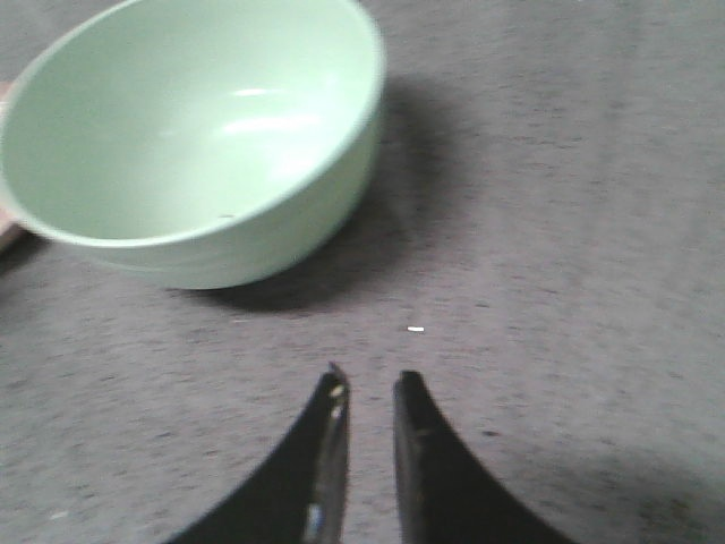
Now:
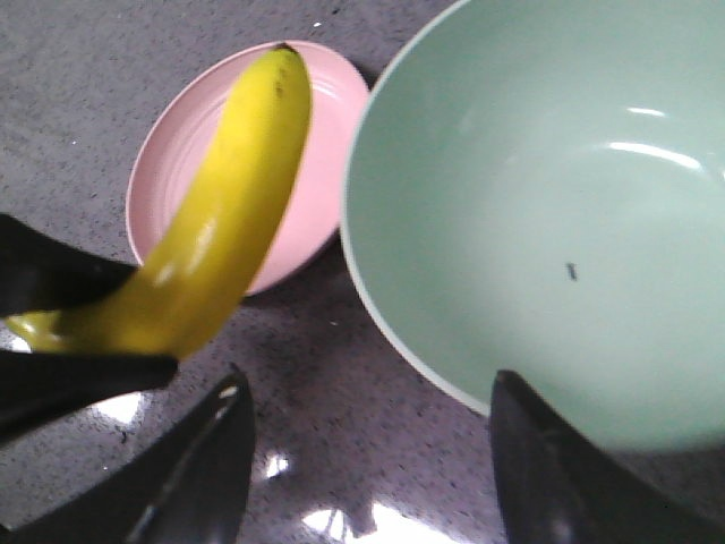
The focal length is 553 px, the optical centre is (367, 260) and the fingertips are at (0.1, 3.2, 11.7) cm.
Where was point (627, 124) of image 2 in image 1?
[244, 103]
